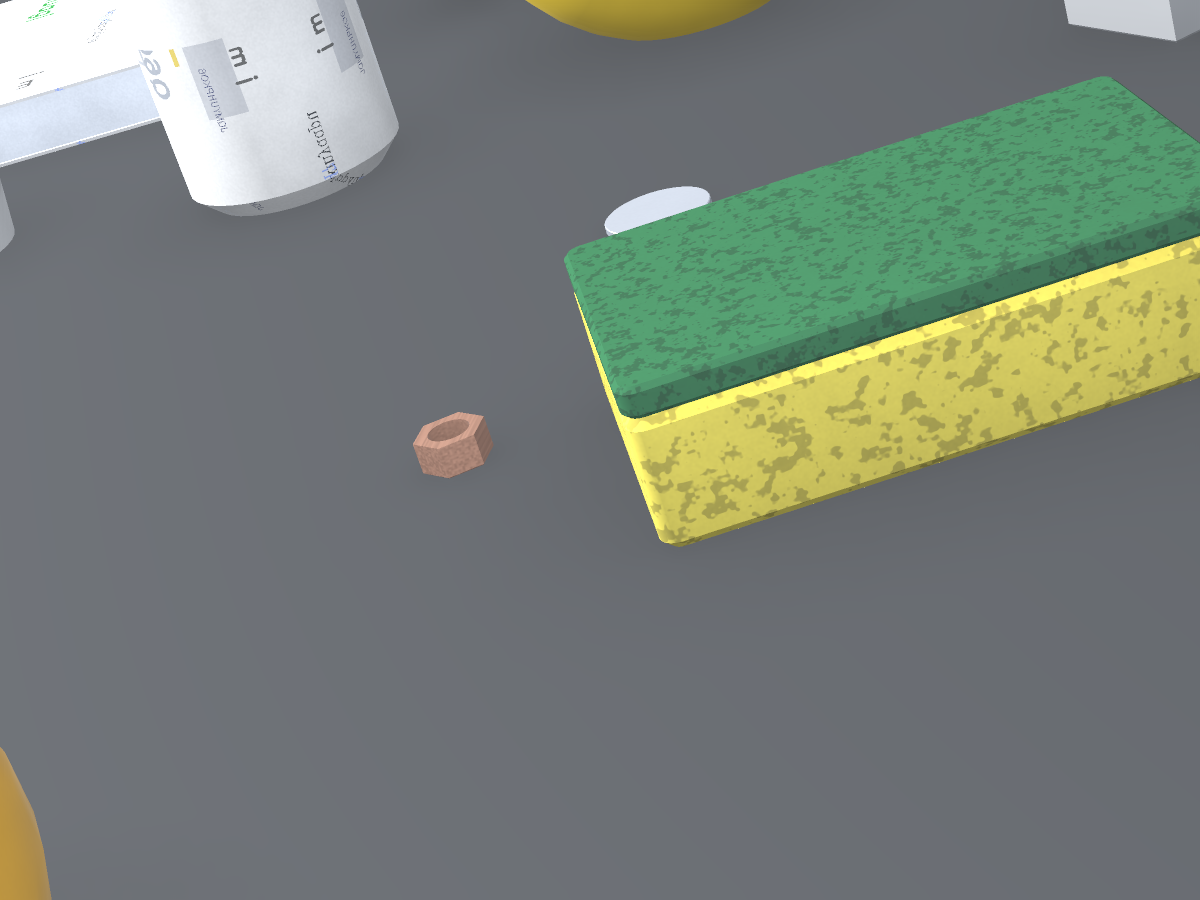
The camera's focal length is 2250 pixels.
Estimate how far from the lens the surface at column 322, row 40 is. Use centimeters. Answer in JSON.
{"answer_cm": 59.2}
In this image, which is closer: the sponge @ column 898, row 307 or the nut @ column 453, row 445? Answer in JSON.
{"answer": "sponge"}
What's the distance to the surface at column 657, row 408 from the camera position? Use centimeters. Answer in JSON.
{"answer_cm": 36.8}
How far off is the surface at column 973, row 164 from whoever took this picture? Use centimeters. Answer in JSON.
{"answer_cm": 41.0}
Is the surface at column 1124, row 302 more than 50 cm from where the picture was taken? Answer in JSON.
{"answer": false}
